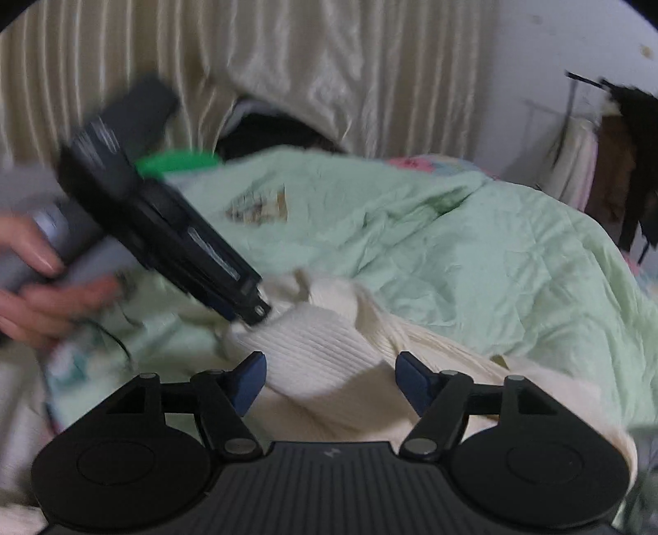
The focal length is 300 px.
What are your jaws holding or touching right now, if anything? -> Possibly the cream knitted cloth; it's unclear
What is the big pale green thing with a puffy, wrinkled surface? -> It is a quilt spread over the bed.
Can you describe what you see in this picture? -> A black gripper with dark blue tips faces a bed with a pale green quilt and a cream knitted cloth, while a hand at the left holds another black device, with a curtain and hanging clothes behind.
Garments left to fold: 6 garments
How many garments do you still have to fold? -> 6 garments
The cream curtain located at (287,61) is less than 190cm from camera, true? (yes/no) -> yes
